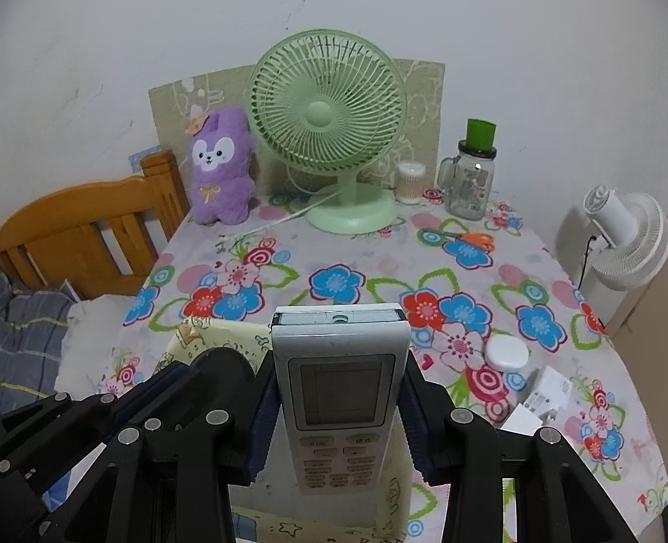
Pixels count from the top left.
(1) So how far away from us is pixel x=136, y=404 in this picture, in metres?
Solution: Somewhere near 0.098 metres.
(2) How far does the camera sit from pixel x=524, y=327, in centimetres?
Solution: Roughly 33.5 centimetres.
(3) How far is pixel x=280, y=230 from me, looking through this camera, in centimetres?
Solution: Its depth is about 52.9 centimetres.
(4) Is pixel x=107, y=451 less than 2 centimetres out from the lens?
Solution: No.
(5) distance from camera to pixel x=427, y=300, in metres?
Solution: Its depth is about 0.383 metres.
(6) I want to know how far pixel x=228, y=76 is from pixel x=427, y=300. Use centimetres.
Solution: approx 53.3 centimetres
